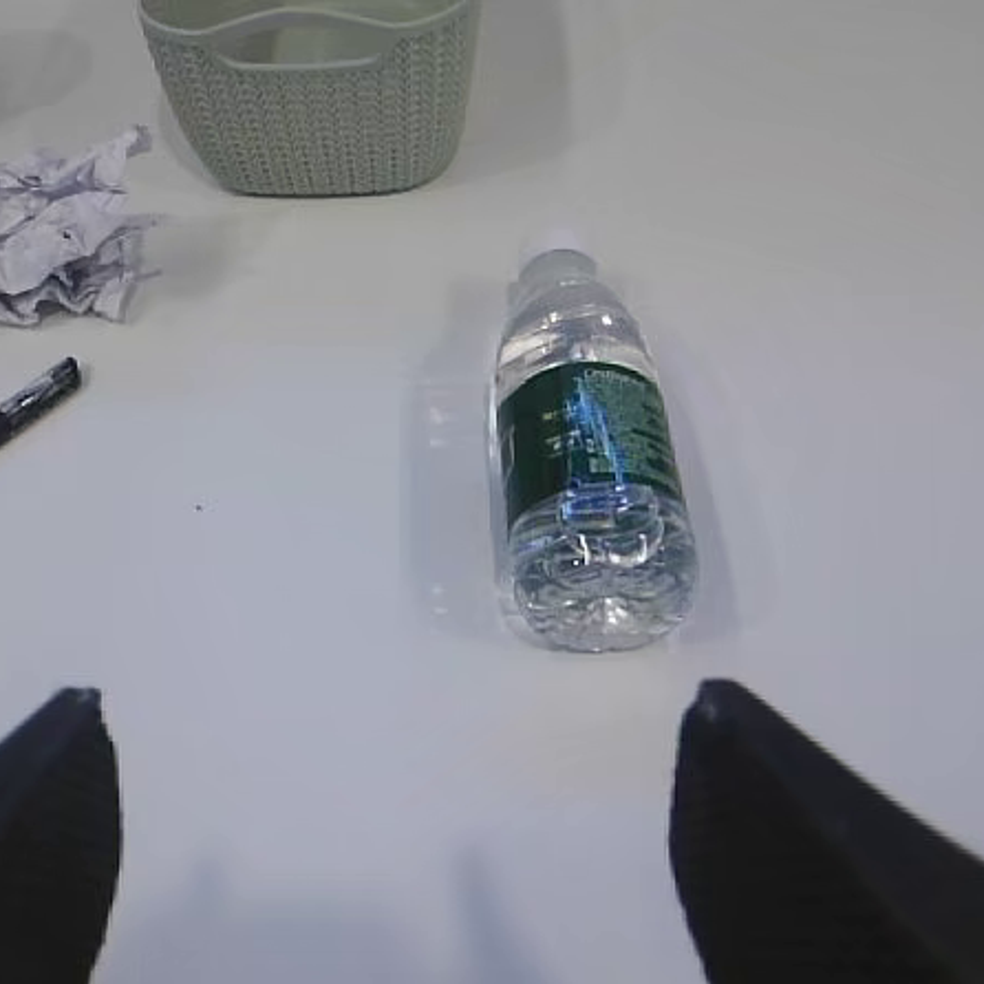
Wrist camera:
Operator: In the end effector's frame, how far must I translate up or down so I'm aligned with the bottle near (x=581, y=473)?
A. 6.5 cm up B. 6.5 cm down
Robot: B
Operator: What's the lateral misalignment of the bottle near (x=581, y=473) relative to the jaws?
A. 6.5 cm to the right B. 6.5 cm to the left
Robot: A
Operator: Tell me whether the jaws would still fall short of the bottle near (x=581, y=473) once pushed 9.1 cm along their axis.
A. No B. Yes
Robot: B
